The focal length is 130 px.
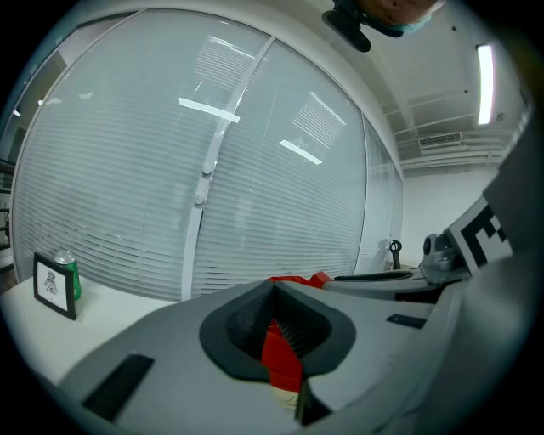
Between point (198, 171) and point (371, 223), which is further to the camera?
point (371, 223)

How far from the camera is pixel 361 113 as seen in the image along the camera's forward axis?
93.2 cm

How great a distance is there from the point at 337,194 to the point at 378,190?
0.793 meters

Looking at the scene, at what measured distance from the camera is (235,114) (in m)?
0.397

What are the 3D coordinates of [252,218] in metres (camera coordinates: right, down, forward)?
(-0.069, 0.011, 0.446)

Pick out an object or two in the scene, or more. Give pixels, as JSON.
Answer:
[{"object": "small framed card", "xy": [51, 285]}]

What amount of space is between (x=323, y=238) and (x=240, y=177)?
495 millimetres

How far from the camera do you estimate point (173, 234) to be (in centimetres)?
32.7

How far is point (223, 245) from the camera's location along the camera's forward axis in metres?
0.401

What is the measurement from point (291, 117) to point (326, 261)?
2.505 ft

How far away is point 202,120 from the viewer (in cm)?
34.6

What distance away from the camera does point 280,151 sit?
494mm

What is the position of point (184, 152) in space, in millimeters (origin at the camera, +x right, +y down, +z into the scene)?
(-273, -197, 329)

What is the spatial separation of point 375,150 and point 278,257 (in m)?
1.485

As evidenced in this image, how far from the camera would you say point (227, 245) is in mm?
406

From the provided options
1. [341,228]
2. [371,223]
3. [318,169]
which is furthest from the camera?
[371,223]

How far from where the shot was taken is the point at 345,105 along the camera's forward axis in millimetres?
785

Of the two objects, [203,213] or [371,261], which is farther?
[371,261]
